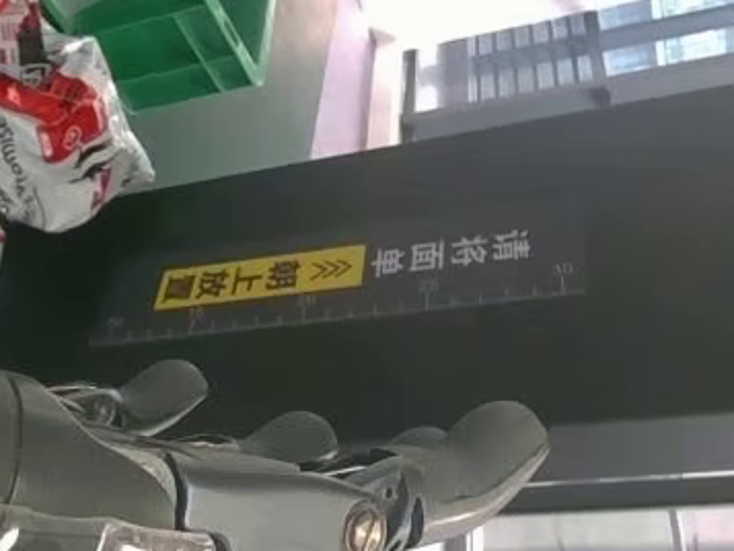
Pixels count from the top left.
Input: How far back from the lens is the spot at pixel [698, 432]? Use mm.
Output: 307 mm
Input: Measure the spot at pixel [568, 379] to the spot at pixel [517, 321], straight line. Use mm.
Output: 33 mm
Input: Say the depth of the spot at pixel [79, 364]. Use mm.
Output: 402 mm
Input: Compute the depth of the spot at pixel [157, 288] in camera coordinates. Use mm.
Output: 418 mm
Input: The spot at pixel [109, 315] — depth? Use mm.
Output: 417 mm
